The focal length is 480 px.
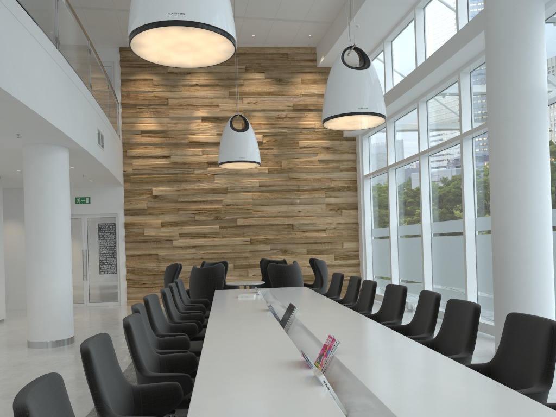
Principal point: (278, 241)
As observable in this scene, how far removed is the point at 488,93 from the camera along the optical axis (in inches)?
230

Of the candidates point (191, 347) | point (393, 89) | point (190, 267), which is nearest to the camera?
point (191, 347)

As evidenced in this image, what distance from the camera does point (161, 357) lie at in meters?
3.69

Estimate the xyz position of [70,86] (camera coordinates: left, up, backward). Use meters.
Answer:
(3.05, 2.28, -7.07)

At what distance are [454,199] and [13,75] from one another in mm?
6982

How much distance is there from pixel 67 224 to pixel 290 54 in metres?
7.95

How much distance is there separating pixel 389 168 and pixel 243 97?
4390mm

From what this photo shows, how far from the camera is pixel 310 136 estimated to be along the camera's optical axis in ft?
42.1

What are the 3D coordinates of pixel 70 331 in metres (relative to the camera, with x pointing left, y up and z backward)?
(3.25, -1.40, -7.55)

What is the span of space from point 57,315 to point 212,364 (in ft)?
17.5

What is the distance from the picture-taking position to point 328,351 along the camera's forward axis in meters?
3.10

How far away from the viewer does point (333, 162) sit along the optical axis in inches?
507

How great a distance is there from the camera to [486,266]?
25.1 ft

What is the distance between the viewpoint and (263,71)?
12.7m

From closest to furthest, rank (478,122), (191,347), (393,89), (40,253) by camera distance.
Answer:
(191,347) → (40,253) → (478,122) → (393,89)

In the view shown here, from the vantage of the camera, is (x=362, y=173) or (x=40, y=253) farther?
(x=362, y=173)

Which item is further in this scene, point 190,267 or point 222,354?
point 190,267

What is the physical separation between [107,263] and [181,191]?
2.68 m

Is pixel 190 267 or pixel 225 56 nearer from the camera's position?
pixel 225 56

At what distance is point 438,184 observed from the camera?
30.1ft

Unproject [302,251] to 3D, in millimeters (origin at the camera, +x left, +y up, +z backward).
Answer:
(-642, -246, -12802)

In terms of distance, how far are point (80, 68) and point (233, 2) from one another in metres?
3.80

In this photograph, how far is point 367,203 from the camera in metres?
12.6
